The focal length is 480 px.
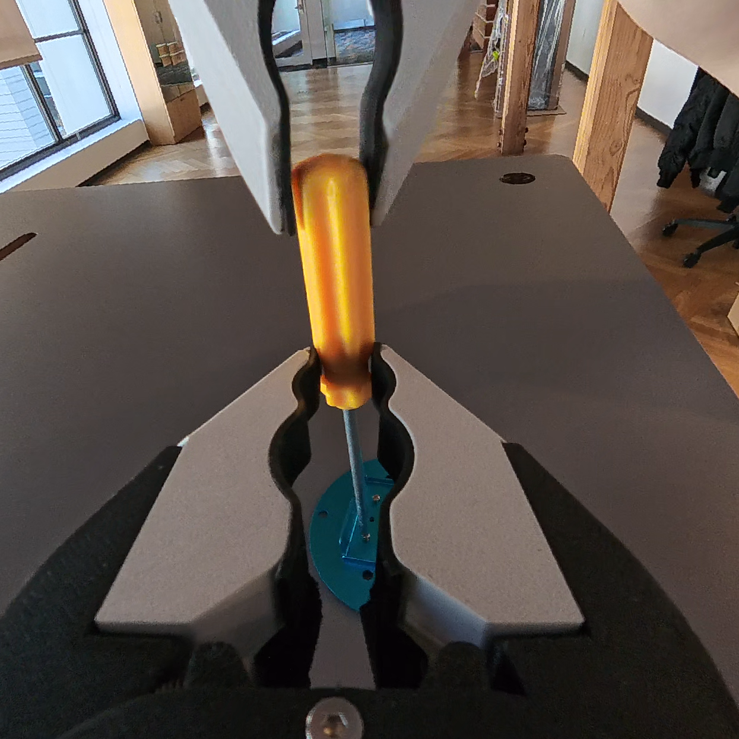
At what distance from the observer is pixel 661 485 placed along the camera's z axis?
211 mm

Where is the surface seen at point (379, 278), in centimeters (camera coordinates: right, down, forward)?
(0.7, -6.9, 37.8)

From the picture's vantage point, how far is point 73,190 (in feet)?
2.098

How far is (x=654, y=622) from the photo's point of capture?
0.208 feet

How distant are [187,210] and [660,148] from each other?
4843 mm

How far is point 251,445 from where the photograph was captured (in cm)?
9.4

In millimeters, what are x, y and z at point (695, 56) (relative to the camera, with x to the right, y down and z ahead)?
(162, -155, 256)

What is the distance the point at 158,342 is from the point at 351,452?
0.739 feet

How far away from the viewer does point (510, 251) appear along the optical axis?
396 millimetres

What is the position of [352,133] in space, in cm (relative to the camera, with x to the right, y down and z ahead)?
(-19.0, -241.0, 509.4)

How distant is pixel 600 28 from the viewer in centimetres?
210.1

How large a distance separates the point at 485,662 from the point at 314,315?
3.53 inches

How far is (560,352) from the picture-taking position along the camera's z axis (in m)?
0.288

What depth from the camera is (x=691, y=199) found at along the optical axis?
11.056 ft

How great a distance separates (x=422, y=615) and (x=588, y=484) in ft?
0.563

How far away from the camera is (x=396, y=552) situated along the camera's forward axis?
72mm

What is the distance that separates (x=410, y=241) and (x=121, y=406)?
270 mm
